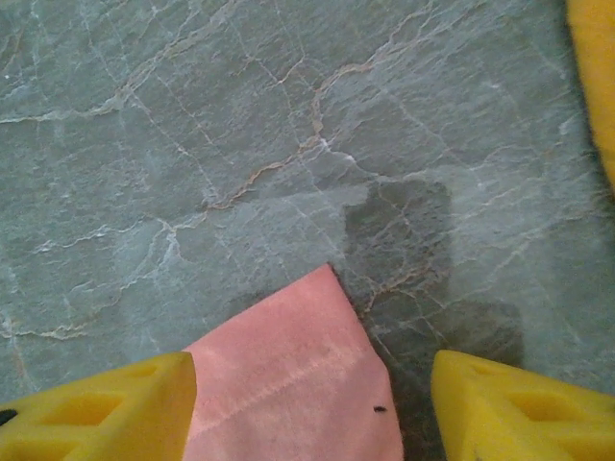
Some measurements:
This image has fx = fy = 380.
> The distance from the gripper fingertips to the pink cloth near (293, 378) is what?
0.009 m
